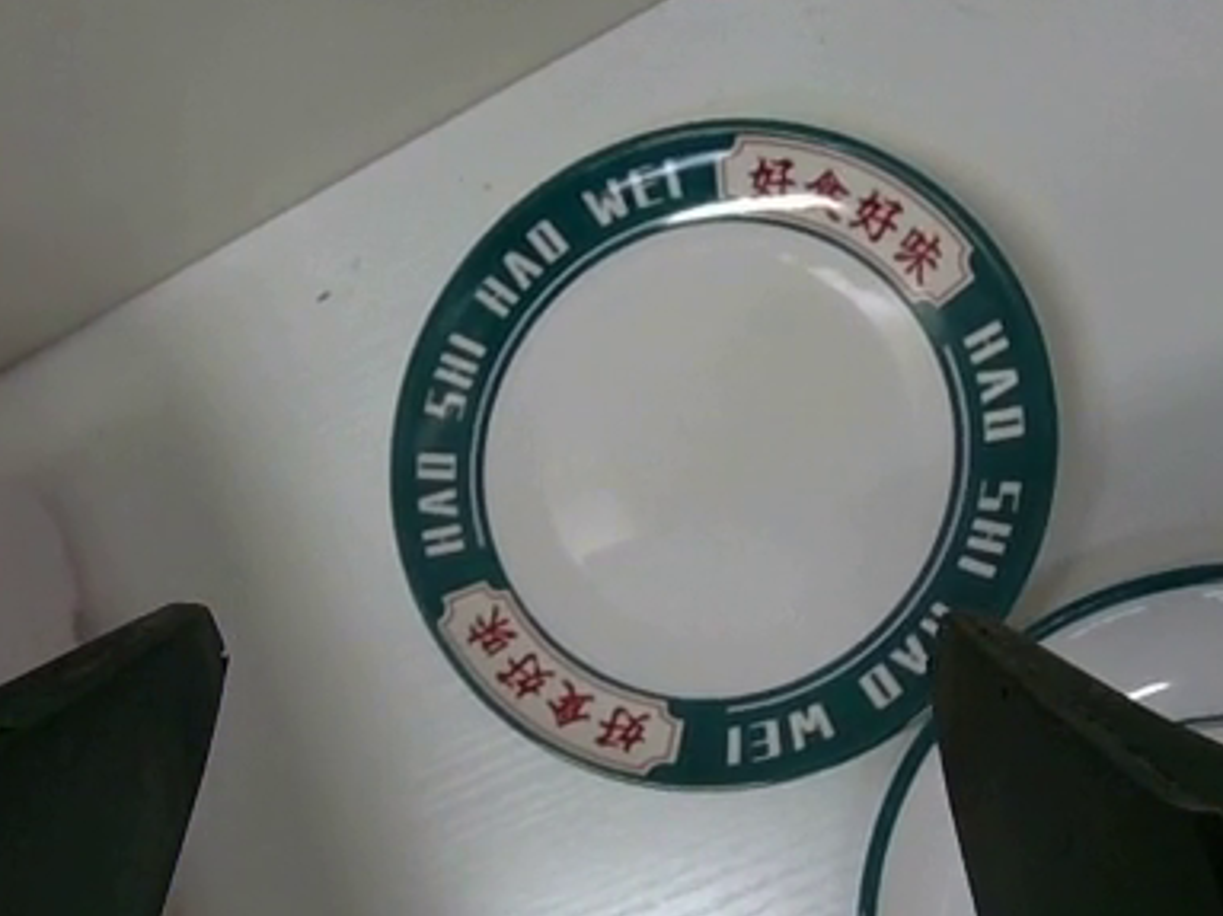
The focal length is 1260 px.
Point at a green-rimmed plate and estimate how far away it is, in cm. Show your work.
Position in the image: (729, 426)
Opposite edges: (394, 454), (1055, 454)
Size in pixels = 1055 - 394 = 661 px
Actual size ≈ 17.9 cm
Distance from the camera = focal length * actual size / size in pixels = 1260 * 17.9 / 661 = 34.1 cm
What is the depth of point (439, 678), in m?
0.358
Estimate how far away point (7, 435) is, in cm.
42.6
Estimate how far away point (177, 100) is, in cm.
34.2
